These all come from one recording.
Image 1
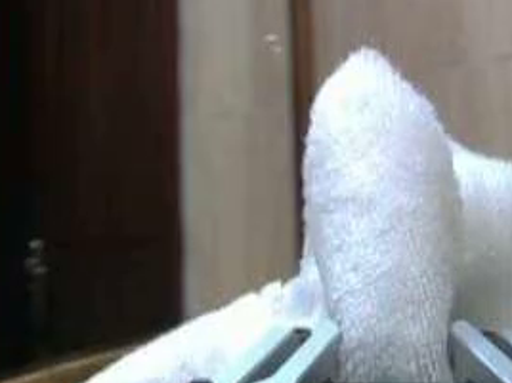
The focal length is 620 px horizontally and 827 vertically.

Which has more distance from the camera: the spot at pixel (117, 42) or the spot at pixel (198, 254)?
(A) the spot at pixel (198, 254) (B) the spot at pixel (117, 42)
(B)
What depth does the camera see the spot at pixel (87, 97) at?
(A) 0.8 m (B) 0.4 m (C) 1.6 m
(C)
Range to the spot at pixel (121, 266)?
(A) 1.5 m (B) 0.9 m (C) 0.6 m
(A)
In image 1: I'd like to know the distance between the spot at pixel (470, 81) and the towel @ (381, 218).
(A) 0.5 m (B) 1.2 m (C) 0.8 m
(C)
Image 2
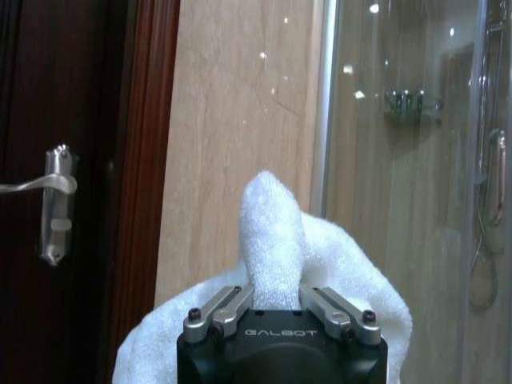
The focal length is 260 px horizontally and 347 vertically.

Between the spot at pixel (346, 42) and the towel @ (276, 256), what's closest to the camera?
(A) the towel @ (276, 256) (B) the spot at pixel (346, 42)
(A)
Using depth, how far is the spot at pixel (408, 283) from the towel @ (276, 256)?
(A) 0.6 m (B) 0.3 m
(A)
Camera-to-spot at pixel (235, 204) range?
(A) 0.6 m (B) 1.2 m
(A)
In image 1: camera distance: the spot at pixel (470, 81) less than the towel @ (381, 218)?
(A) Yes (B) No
(B)
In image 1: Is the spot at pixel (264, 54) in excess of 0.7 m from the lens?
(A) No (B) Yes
(B)
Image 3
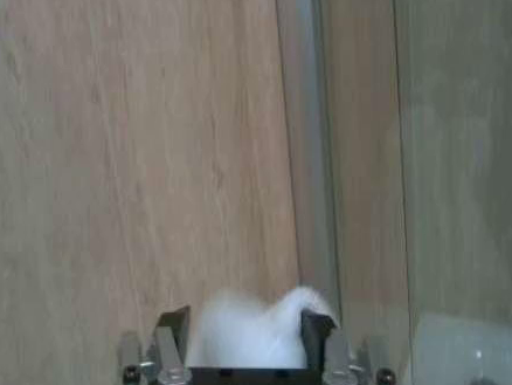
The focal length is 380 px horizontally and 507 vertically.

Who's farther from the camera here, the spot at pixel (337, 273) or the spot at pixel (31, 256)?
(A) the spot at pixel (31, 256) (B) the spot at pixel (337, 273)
(B)
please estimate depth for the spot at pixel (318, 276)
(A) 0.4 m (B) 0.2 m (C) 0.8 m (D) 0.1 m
(A)
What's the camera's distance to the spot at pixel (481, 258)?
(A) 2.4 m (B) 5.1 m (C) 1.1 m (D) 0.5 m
(D)
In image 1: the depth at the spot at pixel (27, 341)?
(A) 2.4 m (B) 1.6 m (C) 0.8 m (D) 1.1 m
(B)
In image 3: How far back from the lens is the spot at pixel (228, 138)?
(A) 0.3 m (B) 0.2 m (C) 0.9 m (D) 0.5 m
(A)
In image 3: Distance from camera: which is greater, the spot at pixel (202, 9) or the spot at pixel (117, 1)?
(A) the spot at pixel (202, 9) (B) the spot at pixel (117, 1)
(A)
